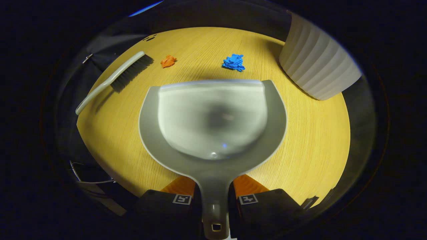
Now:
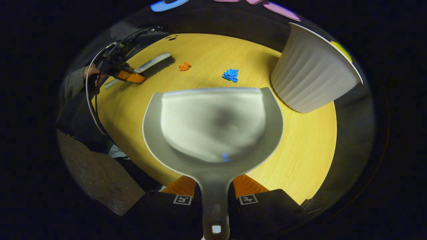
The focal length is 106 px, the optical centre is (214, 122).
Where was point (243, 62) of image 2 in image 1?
[242, 48]
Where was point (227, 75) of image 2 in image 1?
[230, 63]
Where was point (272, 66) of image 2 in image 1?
[275, 51]
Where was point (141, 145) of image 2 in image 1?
[135, 180]
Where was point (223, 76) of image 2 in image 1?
[223, 66]
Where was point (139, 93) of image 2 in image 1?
[116, 106]
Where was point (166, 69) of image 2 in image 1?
[145, 70]
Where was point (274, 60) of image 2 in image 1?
[274, 45]
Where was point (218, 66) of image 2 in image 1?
[212, 55]
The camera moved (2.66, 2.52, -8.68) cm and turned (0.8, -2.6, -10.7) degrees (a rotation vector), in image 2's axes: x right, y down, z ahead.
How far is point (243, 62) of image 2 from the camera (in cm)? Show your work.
Match in image 1: (242, 48)
Lens distortion: too large to triangulate
Estimated depth ≈ 31.2 cm
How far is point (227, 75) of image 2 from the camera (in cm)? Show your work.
Match in image 1: (230, 63)
Lens distortion: too large to triangulate
Estimated depth ≈ 26.8 cm
